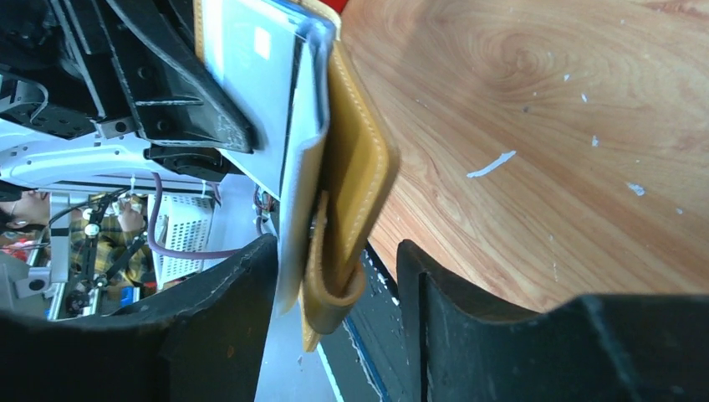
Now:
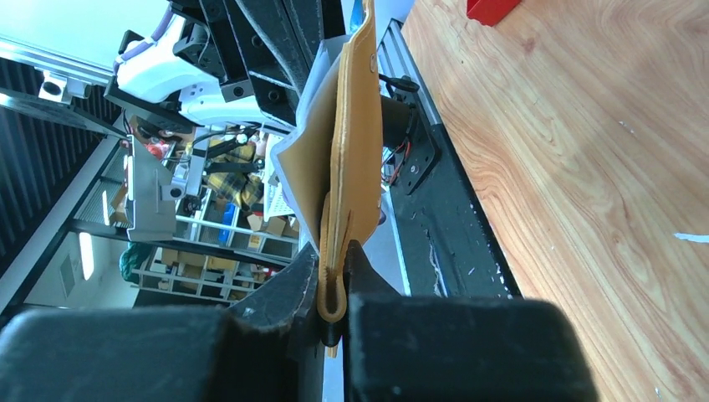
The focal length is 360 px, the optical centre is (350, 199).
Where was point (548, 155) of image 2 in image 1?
hidden
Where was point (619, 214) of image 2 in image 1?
[432, 173]
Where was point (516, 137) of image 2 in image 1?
hidden
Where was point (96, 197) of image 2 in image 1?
out of view
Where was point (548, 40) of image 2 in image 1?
[359, 50]
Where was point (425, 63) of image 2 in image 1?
hidden
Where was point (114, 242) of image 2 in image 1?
out of view
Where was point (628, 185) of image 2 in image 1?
[432, 147]
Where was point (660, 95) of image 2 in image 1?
[434, 72]
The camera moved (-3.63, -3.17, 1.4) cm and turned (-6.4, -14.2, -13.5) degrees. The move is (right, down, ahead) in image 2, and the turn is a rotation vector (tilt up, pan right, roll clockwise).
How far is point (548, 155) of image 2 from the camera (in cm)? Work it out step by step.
Same point in image 1: hidden, so can't triangulate
Depth by eye ≈ 26.1 cm
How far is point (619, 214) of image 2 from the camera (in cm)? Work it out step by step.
Same point in image 1: (432, 173)
Lens distortion: small
Corrected for the turn = (432, 173) rotated by (6.4, 14.2, 13.5) degrees = (544, 161)
Parallax in x = 544 - 619 = -75 px
Pixels from centre = 544 - 350 = 194 px
Depth = (focal length * move right - pixels from centre * move ahead) / parallax = (360 * (-3.63) - 194 * 1.4) / (-75) = (-1306.8 - 271.6) / (-75) = -1578.4 / (-75) = 21.0 cm
